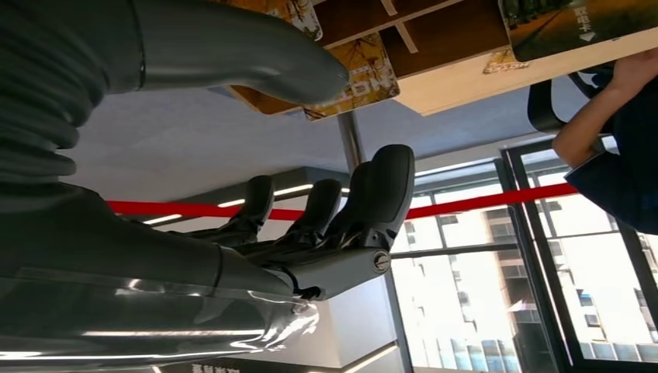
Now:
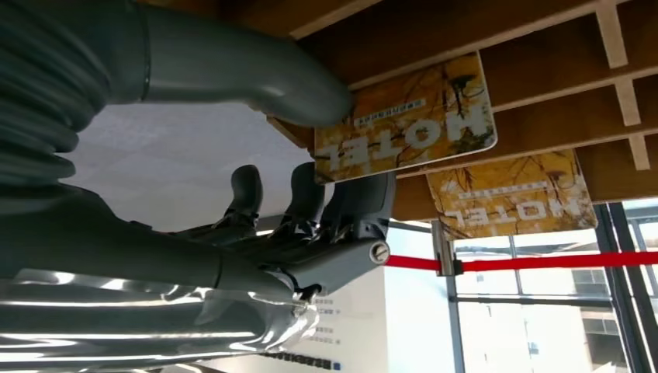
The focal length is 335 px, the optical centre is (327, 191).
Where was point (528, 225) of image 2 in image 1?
[361, 99]
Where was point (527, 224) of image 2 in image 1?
[360, 98]
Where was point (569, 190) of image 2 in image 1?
[381, 70]
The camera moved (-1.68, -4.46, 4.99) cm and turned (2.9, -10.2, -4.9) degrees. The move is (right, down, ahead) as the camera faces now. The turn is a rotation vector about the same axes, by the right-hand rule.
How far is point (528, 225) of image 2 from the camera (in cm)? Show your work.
In image 1: (361, 99)
Lens distortion: small
Without the rotation = (361, 99) rotated by (-2.9, 10.2, 4.9) degrees = (429, 120)
Parallax in y = 120 - 225 = -105 px
Pixels from centre = 120 - 191 = -71 px
Depth = (focal length × move down - pixels from centre × move ahead) / parallax = (335 × (-4.46) - (-71) × 4.99) / (-105) = (-1494.1 - (-354.29)) / (-105) = -1139.81 / (-105) = 10.9 cm
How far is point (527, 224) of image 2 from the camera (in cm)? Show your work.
In image 1: (360, 98)
Lens distortion: small
Without the rotation = (360, 98) rotated by (-2.9, 10.2, 4.9) degrees = (428, 119)
Parallax in y = 119 - 224 = -105 px
Pixels from centre = 119 - 191 = -72 px
Depth = (focal length × move down - pixels from centre × move ahead) / parallax = (335 × (-4.46) - (-72) × 4.99) / (-105) = (-1494.1 - (-359.28)) / (-105) = -1134.82 / (-105) = 10.8 cm
